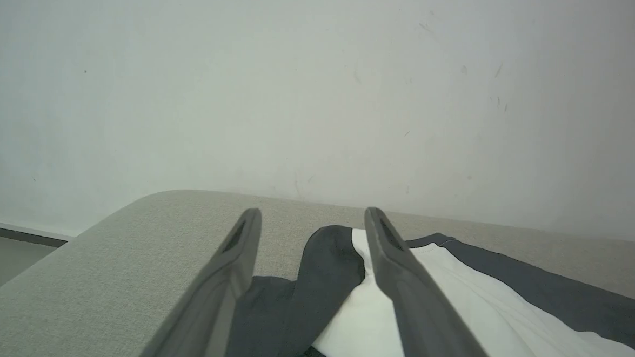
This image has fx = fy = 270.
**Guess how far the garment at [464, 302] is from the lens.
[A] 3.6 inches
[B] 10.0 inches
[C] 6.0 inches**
[B]

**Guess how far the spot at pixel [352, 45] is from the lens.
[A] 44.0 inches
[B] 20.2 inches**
[B]

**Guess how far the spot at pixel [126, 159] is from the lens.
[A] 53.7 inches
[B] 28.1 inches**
[B]

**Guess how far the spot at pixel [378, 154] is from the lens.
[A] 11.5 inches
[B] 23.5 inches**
[B]

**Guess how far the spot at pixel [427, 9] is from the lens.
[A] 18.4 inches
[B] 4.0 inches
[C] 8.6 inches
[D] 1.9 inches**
[A]

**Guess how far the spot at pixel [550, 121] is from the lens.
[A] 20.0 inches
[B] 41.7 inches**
[A]

